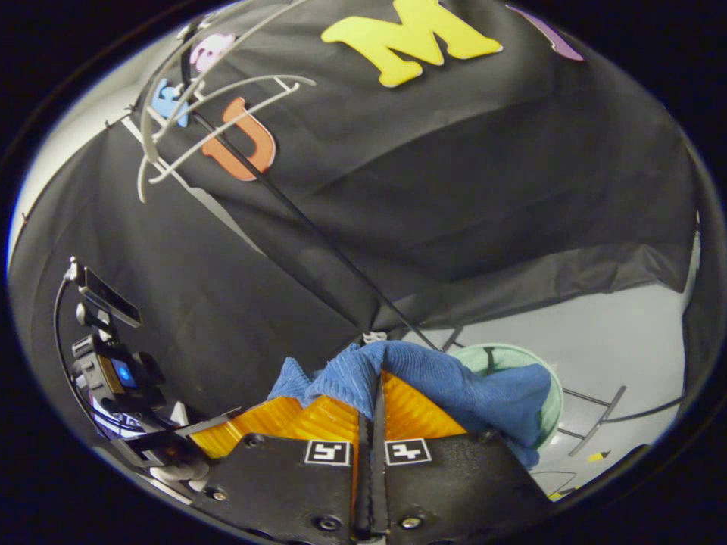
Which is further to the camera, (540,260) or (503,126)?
(540,260)

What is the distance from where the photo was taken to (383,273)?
2.902 feet

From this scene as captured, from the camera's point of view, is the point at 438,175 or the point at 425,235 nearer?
the point at 438,175

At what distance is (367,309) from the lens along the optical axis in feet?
3.66

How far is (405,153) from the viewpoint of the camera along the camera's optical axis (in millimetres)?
530

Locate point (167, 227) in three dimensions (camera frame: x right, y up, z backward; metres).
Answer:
(-0.744, 0.199, -0.692)

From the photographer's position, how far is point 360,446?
0.233ft

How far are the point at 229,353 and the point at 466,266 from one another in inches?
44.99

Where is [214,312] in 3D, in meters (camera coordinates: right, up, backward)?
(-0.646, -0.195, -0.906)

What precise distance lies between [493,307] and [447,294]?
0.21 meters

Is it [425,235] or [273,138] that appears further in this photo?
[425,235]

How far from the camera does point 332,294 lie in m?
1.07

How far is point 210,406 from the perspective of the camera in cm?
87.9

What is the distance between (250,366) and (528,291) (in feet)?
4.43

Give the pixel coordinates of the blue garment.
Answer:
(479, 390)

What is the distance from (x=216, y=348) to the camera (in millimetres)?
986

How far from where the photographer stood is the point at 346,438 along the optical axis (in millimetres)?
77

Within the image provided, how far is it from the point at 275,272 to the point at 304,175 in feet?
1.44
